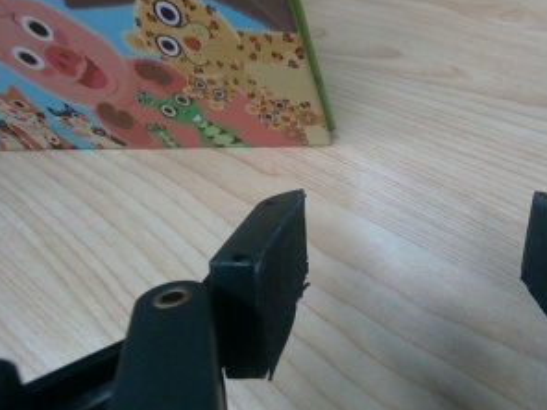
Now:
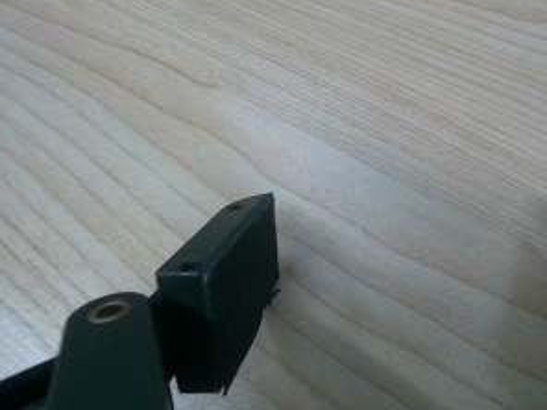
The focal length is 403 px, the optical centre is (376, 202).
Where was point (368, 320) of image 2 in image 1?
[405, 369]
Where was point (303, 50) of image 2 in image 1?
[347, 142]
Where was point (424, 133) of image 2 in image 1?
[448, 209]
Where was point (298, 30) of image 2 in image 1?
[342, 125]
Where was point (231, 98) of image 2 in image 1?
[291, 185]
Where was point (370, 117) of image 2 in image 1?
[403, 196]
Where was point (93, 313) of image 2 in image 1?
on the gripper
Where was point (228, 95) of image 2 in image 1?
[288, 182]
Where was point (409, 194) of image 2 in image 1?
[436, 261]
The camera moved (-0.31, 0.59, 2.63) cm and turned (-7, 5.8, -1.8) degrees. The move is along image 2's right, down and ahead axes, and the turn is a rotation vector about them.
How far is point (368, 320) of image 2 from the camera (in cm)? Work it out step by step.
Same point in image 1: (405, 369)
Lens distortion: small
Corrected for the turn = (405, 369) rotated by (7, -5.8, 1.8) degrees = (359, 314)
Parallax in x = 359 - 368 = -9 px, too small to triangulate
Estimated depth ≈ 9.8 cm
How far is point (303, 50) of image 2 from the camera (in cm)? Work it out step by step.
Same point in image 1: (347, 142)
Lens distortion: small
Corrected for the turn = (347, 142) rotated by (7, -5.8, 1.8) degrees = (307, 88)
Parallax in y = 88 - 50 = 38 px
Pixels from centre = 88 - 202 = -114 px
Depth = (focal length · move down - pixels from centre · move ahead) / parallax = (403 · 0.59 - (-114) · 2.63) / 38 = (237.77 - (-299.82)) / 38 = 537.59 / 38 = 14.1 cm
